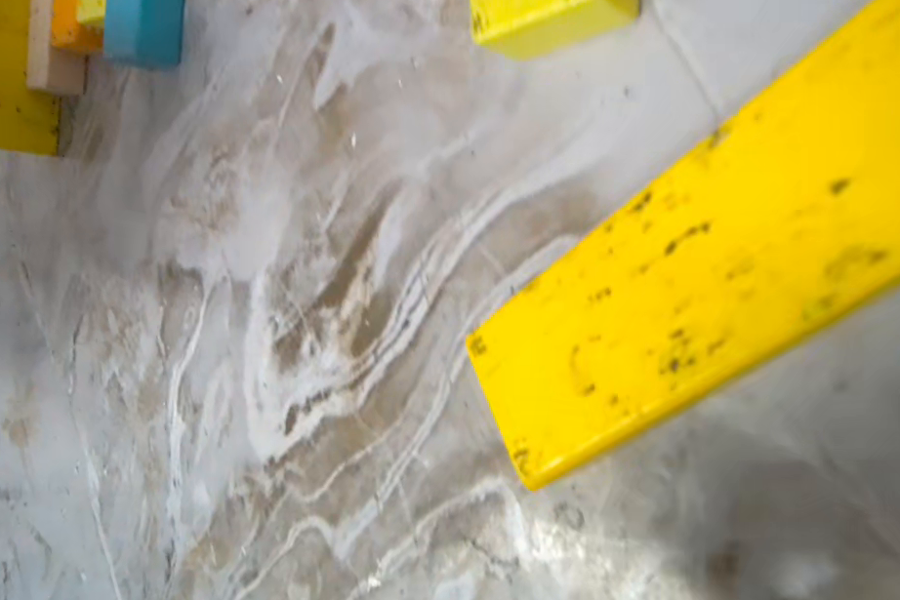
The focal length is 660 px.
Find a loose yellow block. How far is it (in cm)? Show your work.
Location: (780, 219)
Edge pixels: (686, 155), (827, 326)
Apparent span = √((827 − 686)² + (326 − 155)²) = 222 px
True span ≈ 3.0 cm
Depth = focal length × true span / apparent span = 660 × 3.0 / 222 = 8.9 cm
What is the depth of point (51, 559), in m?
0.308
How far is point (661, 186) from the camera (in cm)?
10.0
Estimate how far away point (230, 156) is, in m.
0.207
